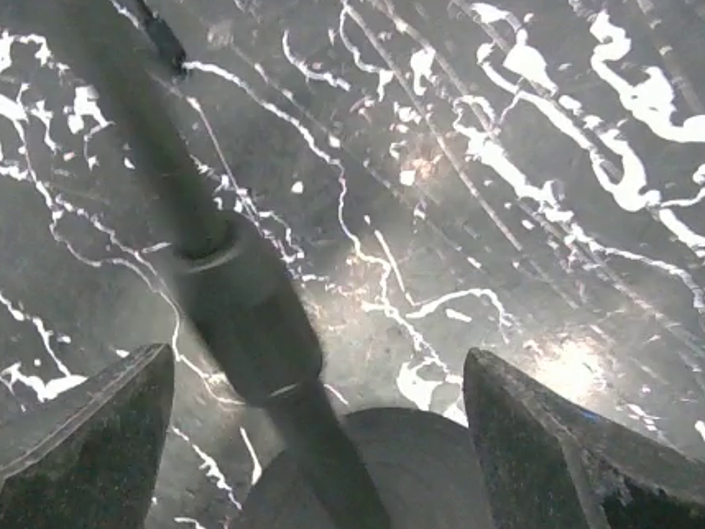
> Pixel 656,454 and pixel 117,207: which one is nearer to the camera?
Pixel 656,454.
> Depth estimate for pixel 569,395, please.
About 10.7 in.
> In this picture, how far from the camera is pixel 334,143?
About 11.3 in.
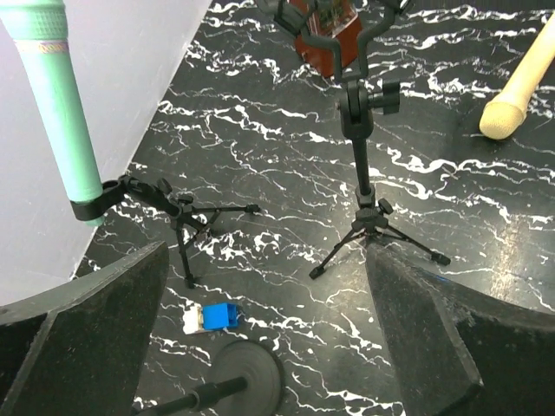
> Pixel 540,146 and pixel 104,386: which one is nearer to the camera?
Pixel 104,386.
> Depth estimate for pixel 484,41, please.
About 20.5 in.
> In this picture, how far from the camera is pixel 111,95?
About 23.5 in.
